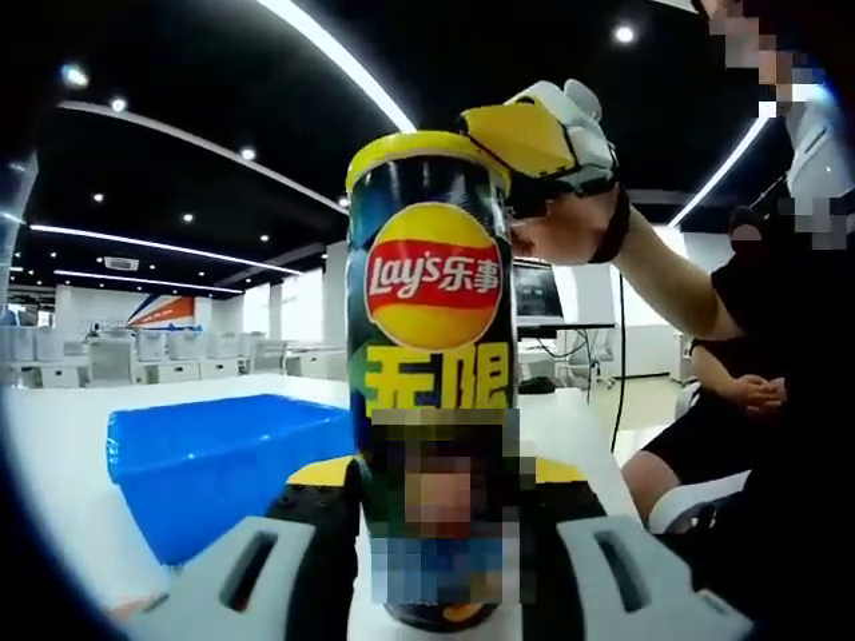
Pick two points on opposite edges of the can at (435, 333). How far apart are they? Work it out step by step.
Real span ≈ 5.6 cm
Endpoints: (348, 337), (514, 331)
Span in pixels = √((514 - 348)² + (337 - 331)²) = 166 px
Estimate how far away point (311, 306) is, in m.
5.079
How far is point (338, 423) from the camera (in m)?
0.236
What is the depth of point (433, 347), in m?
0.083
